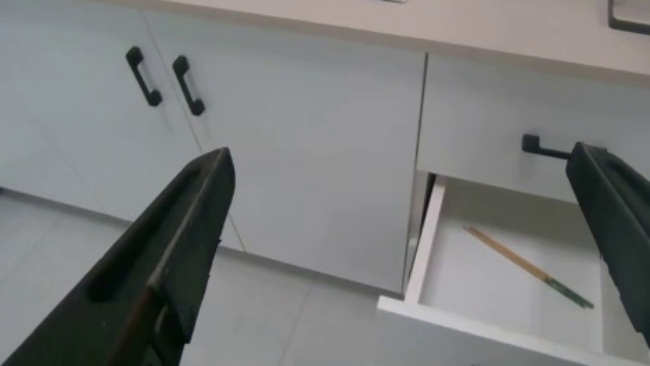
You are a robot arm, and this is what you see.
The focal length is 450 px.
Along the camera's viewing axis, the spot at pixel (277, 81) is 62.8 centimeters out.
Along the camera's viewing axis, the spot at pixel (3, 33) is 75.3 centimeters out.
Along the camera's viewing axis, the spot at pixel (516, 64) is 47.1 centimeters out.
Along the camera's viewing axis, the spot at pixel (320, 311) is 108.4 centimeters out.
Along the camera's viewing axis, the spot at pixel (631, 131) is 49.8 centimeters out.
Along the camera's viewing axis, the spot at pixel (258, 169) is 80.0 centimeters out.
